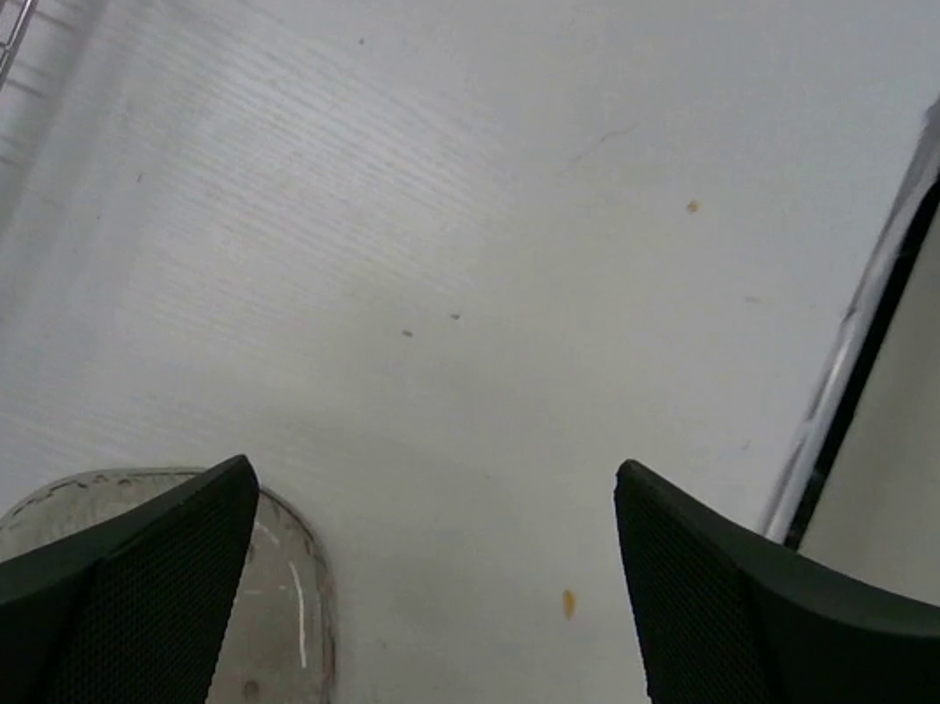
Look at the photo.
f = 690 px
From the hand's current position, the black strip seen at (x=887, y=300) is to the right.
Counting only the direction the gripper points, the black strip seen at (x=887, y=300) is ahead of the jaw tips by 17.8 centimeters.
